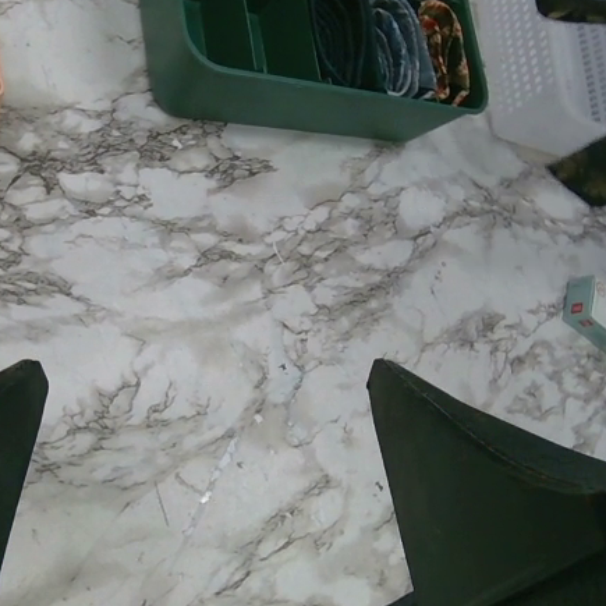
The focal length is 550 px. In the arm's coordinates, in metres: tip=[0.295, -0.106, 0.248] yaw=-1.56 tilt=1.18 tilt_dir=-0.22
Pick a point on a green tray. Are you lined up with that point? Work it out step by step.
Green tray: pixel (231, 56)
Spot straight below the gripper: (47, 412)
Gap right in the picture ≈ 0.107 m
Gap up in the picture ≈ 0.269 m
Picture right, in the arm's axes = (cos(yaw), sin(yaw)) = (cos(-1.56), sin(-1.56)) = (0.011, -1.000)
Picture up, in the arm's axes = (-sin(yaw), cos(yaw)) = (1.000, 0.011)
Move = gap right × picture right + gap up × picture up = 0.107 × (0.011, -1.000) + 0.269 × (1.000, 0.011) = (0.270, -0.104) m
Target = tip + move = (0.295, -0.106) + (0.270, -0.104) = (0.565, -0.210) m
Length of the move = √(0.270² + (-0.104)²) = 0.289 m
Lined up (within 0.02 m)? 0.289 ≥ 0.02, so no
